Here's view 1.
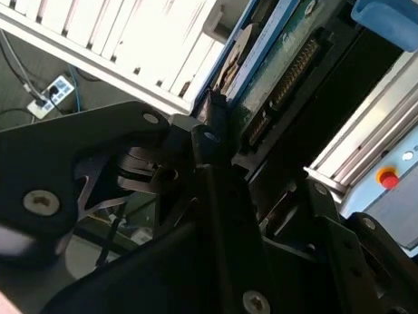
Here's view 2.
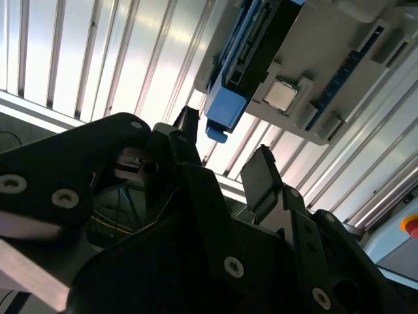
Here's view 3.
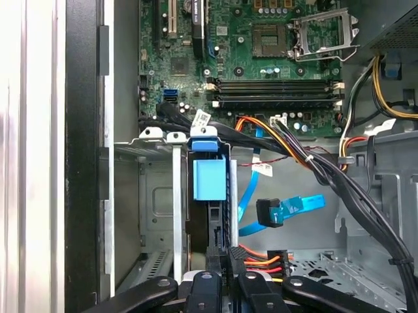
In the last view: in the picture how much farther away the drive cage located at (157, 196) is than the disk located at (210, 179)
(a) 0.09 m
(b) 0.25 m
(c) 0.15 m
c
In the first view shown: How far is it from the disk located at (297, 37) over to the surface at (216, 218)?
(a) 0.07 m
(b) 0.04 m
a
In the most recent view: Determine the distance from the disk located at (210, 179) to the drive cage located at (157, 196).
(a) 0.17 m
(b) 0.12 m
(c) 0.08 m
a
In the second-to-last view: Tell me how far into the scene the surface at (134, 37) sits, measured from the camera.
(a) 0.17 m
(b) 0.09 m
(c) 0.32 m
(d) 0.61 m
c
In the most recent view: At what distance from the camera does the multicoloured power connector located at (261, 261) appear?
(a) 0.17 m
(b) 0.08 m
a
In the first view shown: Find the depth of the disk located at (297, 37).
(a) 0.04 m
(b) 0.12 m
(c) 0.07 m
b
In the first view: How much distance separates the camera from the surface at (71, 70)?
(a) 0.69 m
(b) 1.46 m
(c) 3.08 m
b
